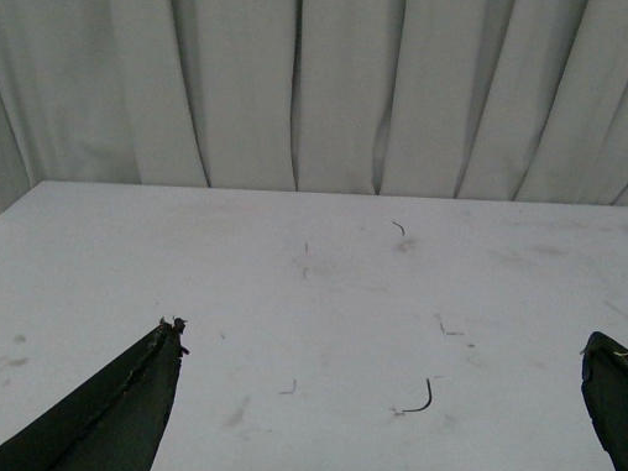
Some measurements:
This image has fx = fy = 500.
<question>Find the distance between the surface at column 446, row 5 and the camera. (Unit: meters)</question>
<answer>0.524</answer>
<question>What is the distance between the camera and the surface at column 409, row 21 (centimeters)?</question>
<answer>54.1</answer>
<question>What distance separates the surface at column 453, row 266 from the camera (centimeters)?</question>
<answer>56.2</answer>
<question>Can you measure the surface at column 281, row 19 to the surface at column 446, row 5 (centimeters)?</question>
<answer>18.3</answer>
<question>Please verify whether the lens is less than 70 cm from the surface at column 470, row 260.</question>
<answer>Yes</answer>
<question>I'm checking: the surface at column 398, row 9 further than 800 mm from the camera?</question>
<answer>No</answer>
